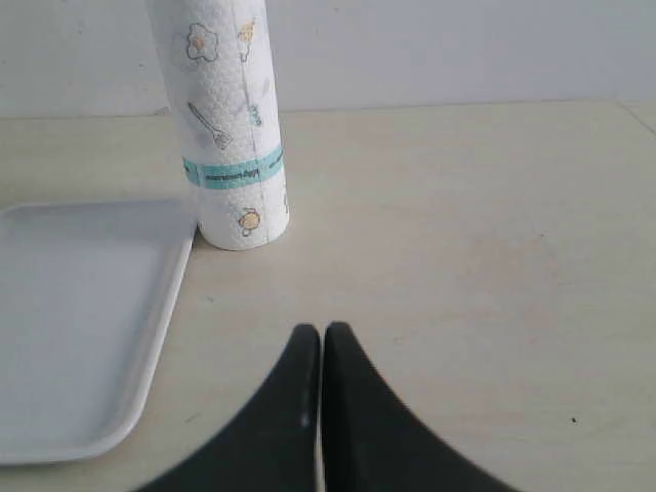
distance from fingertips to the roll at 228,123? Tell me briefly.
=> 27.4 centimetres in a straight line.
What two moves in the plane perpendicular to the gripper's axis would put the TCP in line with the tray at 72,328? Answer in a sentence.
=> The gripper should go 17.6 centimetres to the left and 12.2 centimetres down.
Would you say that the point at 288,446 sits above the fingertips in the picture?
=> No.
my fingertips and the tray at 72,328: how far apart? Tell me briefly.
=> It measures 30.0 centimetres.
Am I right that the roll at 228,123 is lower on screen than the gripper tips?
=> No.
